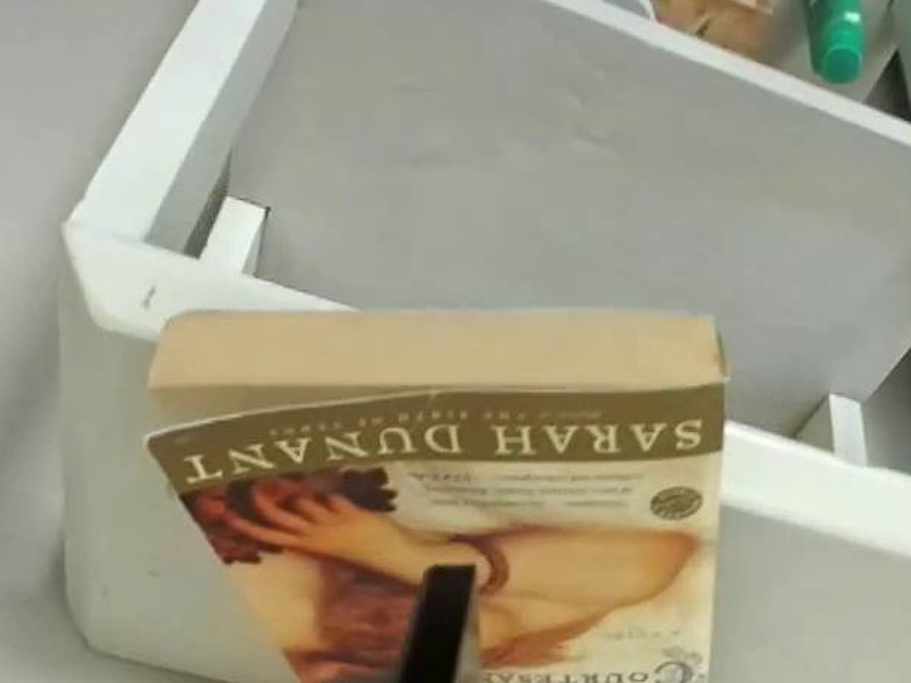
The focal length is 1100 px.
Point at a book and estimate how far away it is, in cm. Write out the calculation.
Pixel: (383, 467)
Opposite edges: (192, 525), (715, 551)
Span in the image = √((715 - 192)² + (551 - 525)²) = 524 px
True span ≈ 13.2 cm
Depth = focal length · true span / span in the image = 1100 · 13.2 / 524 = 27.7 cm
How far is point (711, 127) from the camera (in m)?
0.461
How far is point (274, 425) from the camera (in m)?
0.248
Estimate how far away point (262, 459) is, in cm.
25.8
